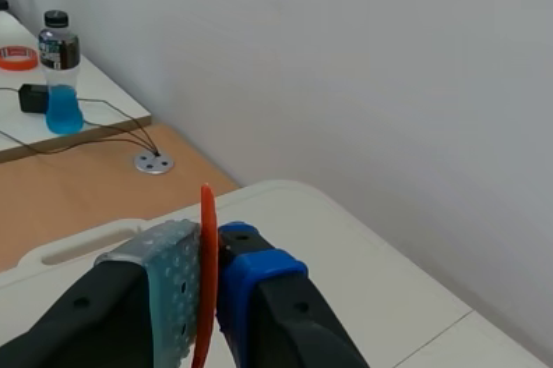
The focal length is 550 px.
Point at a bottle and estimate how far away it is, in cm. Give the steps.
Location: (59, 45)
Edge pixels: (56, 10), (67, 132)
Apparent span = sqrt((67 - 56)^2 + (132 - 10)^2) = 122 px
Physical span ≈ 22.5 cm
Depth = focal length * physical span / apparent span = 550 * 22.5 / 122 = 101.4 cm
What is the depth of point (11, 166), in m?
0.970
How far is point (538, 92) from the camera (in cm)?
56.6
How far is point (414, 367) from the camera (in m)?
0.480
